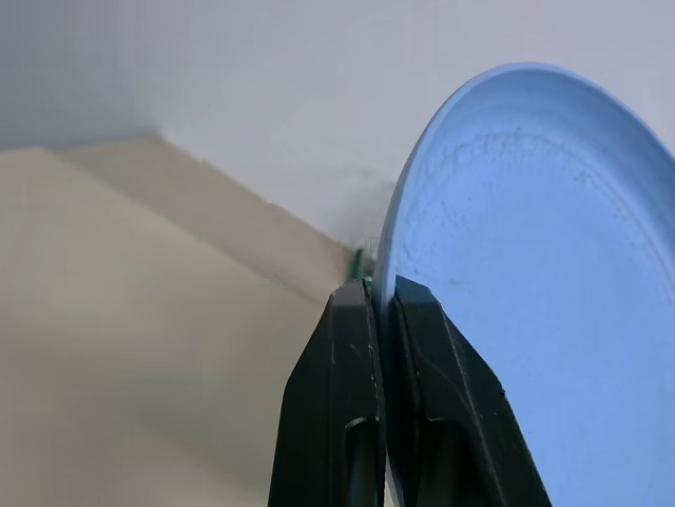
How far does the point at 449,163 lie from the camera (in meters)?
0.13

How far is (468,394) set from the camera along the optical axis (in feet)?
0.21

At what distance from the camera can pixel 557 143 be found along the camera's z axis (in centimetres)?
16.7

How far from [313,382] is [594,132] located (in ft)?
0.56

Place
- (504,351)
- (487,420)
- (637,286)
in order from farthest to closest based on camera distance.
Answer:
(637,286) > (504,351) > (487,420)

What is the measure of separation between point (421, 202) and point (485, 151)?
39mm

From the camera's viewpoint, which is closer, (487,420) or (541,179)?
(487,420)

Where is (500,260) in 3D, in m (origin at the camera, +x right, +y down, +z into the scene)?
(0.054, 0.001, 0.137)

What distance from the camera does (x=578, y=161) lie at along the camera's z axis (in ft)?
0.57

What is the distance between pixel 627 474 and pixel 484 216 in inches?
3.99

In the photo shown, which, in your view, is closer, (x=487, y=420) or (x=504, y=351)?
(x=487, y=420)

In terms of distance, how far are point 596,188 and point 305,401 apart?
0.17 metres

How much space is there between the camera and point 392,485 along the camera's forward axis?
7.5 centimetres

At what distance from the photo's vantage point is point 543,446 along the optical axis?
5.08 inches

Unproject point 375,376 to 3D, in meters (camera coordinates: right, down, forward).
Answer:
(0.006, 0.019, 0.065)

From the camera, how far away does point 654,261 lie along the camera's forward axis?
0.19 meters

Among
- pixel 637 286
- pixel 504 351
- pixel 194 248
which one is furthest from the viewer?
pixel 194 248

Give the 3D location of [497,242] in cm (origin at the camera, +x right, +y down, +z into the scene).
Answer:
(5.3, -0.5, 13.8)

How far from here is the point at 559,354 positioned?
14.1 cm

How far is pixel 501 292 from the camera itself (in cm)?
13.3

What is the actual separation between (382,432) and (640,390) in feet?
0.49

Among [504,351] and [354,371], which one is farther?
[504,351]
